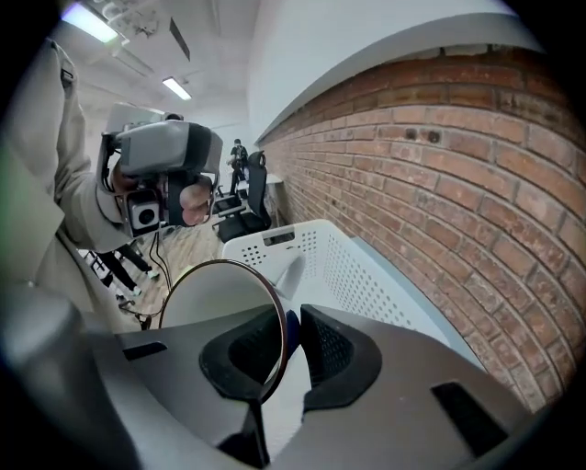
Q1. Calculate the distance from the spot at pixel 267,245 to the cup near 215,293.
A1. 224 millimetres

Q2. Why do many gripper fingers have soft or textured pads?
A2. The pads add friction and give a little, so objects can be held securely without being damaged.

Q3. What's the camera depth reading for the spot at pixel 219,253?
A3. 1764 millimetres

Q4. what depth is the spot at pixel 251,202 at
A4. 1529 millimetres

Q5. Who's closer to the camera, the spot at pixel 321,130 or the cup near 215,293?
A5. the cup near 215,293

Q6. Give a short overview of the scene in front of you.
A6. Your gripper is holding a pale, round-rimmed piece that looks like a cup or bowl, over a white plastic basket with holes in its sides. A red brick wall runs along the right, and on the left a person in light clothing holds a grey handheld device. Further back there is a dark office chair in a bright room with ceiling lights.

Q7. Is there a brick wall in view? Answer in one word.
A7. Yes

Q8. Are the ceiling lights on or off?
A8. On

